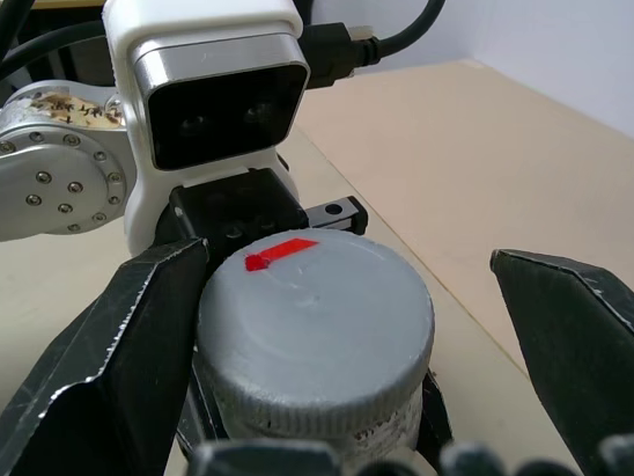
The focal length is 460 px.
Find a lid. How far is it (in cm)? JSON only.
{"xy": [309, 327], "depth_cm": 8.3}
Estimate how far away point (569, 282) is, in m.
0.075
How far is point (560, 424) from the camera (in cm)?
7.7
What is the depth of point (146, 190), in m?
0.134
